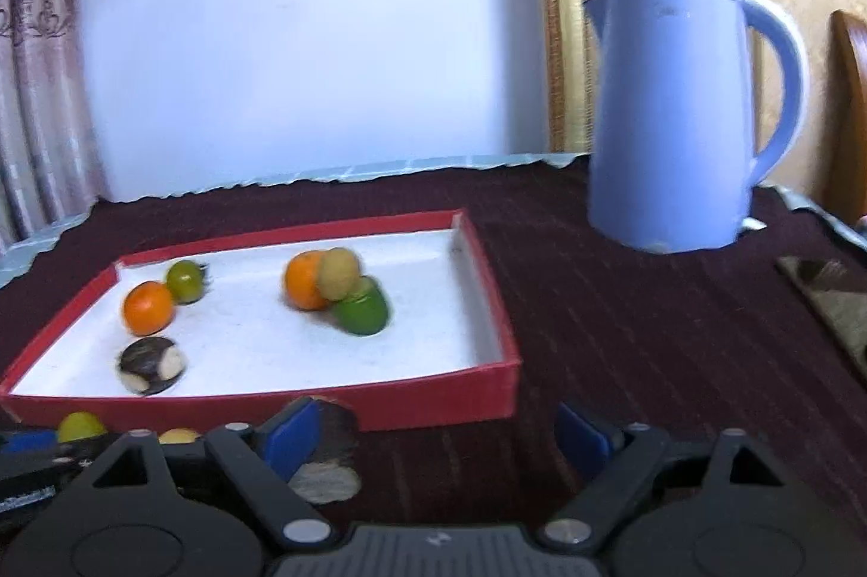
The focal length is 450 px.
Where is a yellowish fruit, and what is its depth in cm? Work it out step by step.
Pixel: (338, 273)
Edges: (325, 298), (349, 250)
Size in pixels = √((349 − 325)² + (298 − 250)²) = 54 px
Physical size ≈ 3.0 cm
Distance from the camera = focal length × physical size ÷ size in pixels = 450 × 3.0 ÷ 54 = 25.0 cm
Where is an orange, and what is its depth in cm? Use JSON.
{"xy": [149, 306], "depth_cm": 27.2}
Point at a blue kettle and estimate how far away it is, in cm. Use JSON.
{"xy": [676, 166], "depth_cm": 30.2}
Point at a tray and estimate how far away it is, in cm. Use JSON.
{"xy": [444, 359], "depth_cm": 24.0}
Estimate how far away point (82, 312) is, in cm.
27.9
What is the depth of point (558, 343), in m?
0.24
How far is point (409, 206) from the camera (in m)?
0.47
